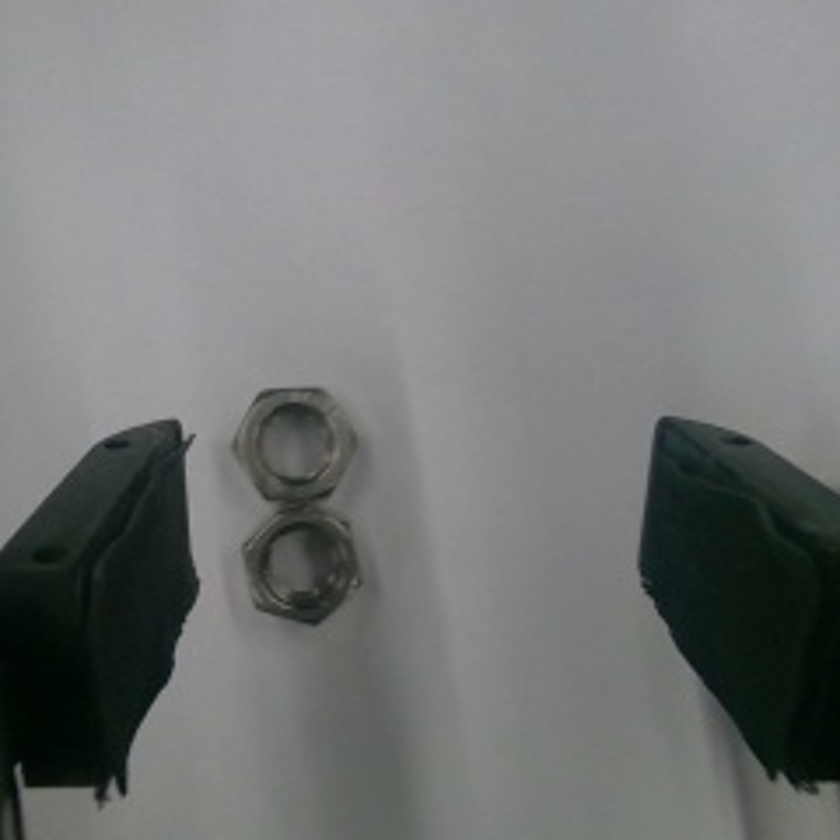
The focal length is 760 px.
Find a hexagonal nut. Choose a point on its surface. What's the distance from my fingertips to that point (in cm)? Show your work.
Where the fingertips would meet: at (409, 464), depth ~ 11.2 cm
Hexagonal nut: at (285, 488), depth ~ 14.1 cm
Forward = object depth - fingertip depth = 14.1 - 11.2 = 2.9 cm
Right of the fingertips ~ -2.1 cm
Down from the fingertips ~ 0.6 cm
Distance = sqrt(forward**2 + right**2 + down**2) = sqrt(2.9**2 + (-2.1)**2 + 0.6**2) = 3.6 cm
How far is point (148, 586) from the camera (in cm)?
8.1
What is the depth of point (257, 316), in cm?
15.4
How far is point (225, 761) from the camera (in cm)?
15.0
